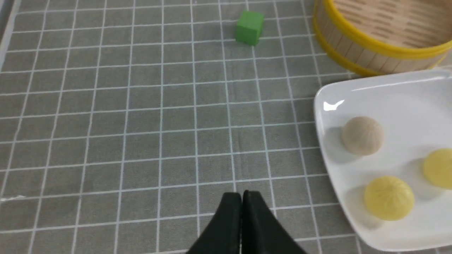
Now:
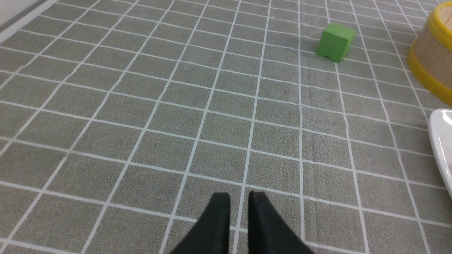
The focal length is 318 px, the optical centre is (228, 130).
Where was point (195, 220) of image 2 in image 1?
[172, 217]
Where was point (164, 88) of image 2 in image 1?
[125, 119]
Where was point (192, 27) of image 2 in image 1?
[129, 42]
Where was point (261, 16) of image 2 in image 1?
[185, 6]
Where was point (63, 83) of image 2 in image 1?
[53, 140]
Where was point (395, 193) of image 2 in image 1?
[293, 161]
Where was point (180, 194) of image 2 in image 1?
[159, 203]
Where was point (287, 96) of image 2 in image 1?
[217, 97]
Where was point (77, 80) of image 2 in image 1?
[61, 133]
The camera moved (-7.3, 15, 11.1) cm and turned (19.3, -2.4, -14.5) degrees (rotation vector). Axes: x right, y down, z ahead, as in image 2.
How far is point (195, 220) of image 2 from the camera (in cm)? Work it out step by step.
In image 1: (172, 217)
Lens distortion: small
Corrected for the turn = (172, 217) rotated by (-19.3, 2.4, 14.5) degrees = (140, 327)
Shift in y = 327 - 220 = 107 px
Pixels from centre = 327 - 130 = 197 px
Depth = (focal length * move down - pixels from centre * move ahead) / shift = (318 * 15 - 197 * 11.1) / 107 = (4770 - 2186.7) / 107 = 2583.3 / 107 = 24.1 cm
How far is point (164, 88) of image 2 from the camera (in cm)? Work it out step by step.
In image 1: (125, 119)
Lens distortion: small
Corrected for the turn = (125, 119) rotated by (-19.3, 2.4, 14.5) degrees = (129, 202)
Shift in y = 202 - 88 = 114 px
Pixels from centre = 202 - 130 = 72 px
Depth = (focal length * move down - pixels from centre * move ahead) / shift = (318 * 15 - 72 * 11.1) / 114 = (4770 - 799.2) / 114 = 3970.8 / 114 = 34.8 cm
